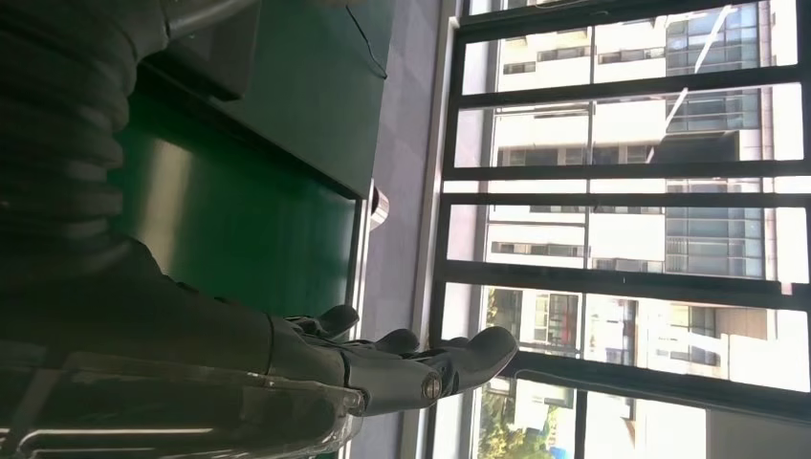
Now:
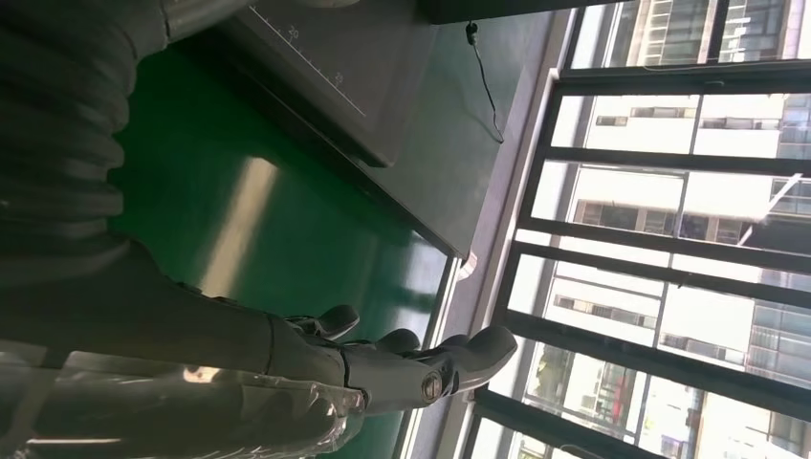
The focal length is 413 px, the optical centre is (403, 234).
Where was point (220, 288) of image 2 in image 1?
hidden
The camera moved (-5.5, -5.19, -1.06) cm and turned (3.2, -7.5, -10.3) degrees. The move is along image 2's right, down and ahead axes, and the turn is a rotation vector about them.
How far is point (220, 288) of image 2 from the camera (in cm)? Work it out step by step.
Same point in image 1: hidden, so can't triangulate
Estimated depth: about 33.5 cm
